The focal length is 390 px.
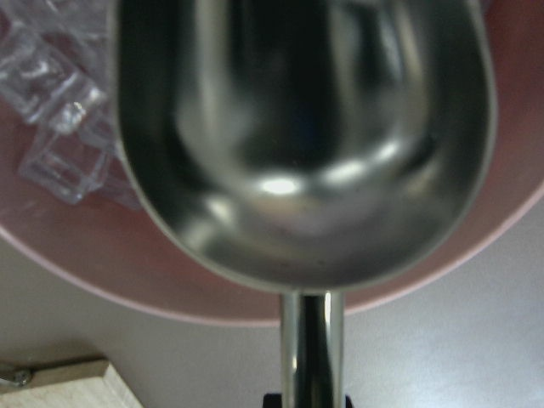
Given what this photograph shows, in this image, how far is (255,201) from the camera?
111 millimetres

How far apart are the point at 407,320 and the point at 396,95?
0.226 m

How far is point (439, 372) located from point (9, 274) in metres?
0.334

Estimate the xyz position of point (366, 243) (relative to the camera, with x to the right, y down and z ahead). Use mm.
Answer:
(25, 11, 104)

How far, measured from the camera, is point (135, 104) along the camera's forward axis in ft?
0.343

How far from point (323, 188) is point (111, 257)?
89 mm

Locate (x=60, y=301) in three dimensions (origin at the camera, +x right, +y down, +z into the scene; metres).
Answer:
(-0.145, 0.067, 0.267)

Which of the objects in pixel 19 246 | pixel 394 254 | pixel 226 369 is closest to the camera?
pixel 394 254

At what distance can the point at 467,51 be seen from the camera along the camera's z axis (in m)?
0.106

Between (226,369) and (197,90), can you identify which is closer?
(197,90)

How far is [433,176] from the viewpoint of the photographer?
0.107m

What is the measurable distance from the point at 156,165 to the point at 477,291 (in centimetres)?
26.1

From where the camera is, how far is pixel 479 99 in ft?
0.344

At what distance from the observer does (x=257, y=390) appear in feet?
1.083

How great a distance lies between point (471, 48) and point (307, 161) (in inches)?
2.11

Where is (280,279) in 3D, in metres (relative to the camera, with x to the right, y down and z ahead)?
(0.002, 0.019, 0.099)

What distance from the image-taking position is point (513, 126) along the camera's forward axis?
0.134m

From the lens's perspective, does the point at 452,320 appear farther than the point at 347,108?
Yes

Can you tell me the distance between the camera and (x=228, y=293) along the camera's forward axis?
156 millimetres

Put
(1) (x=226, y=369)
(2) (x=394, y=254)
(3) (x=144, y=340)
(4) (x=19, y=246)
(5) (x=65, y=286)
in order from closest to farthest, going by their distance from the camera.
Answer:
(2) (x=394, y=254) → (4) (x=19, y=246) → (5) (x=65, y=286) → (3) (x=144, y=340) → (1) (x=226, y=369)

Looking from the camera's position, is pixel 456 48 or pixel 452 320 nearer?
pixel 456 48

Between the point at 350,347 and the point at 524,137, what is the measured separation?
0.224m

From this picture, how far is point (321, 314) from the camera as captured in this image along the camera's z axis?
99 mm
